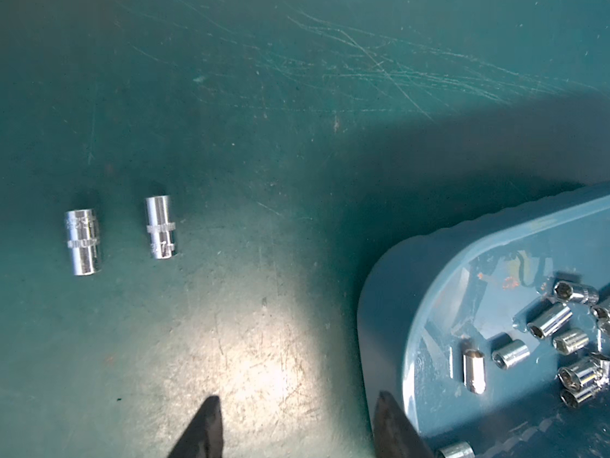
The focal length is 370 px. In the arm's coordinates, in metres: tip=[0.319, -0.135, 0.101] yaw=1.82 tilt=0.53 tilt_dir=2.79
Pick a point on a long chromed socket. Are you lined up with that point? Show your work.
Long chromed socket: pixel (82, 222)
Spot straight below the gripper: (245, 282)
Gap right in the image ≈ -0.067 m
Gap up in the image ≈ 0.032 m
Image right, in the arm's axes = (cos(yaw), sin(yaw)) = (cos(1.82), sin(1.82)) = (-0.247, 0.969)
Image up, in the arm's axes = (-sin(yaw), cos(yaw)) = (-0.969, -0.247)
Move = gap right * image right + gap up * image up = -0.067 * (-0.247, 0.969) + 0.032 * (-0.969, -0.247) = (-0.014, -0.073) m
Goal = tip + move = (0.319, -0.135) + (-0.014, -0.073) = (0.305, -0.208) m
Length of the move = sqrt((-0.014)^2 + (-0.073)^2) = 0.074 m
Lined up (within 0.02 m)? 0.074 >= 0.02, so no
